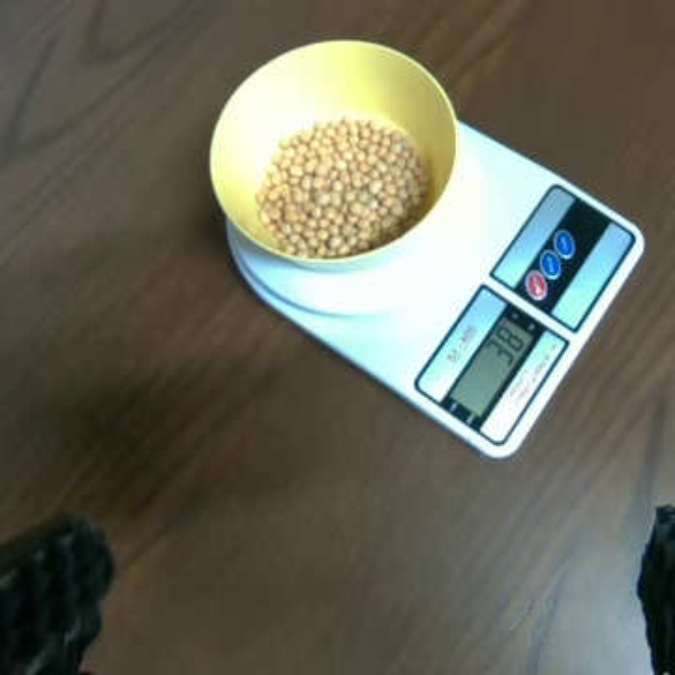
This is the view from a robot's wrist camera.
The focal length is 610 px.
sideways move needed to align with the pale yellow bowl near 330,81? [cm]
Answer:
Approximately 2.6 cm to the left.
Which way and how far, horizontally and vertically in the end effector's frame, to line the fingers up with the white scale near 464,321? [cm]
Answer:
Move the gripper 4.4 cm to the right and 6.0 cm down.
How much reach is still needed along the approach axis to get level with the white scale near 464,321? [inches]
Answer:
8.7 in ahead.
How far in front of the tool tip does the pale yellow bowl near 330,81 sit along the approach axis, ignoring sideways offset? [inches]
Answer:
It's 10.8 in.
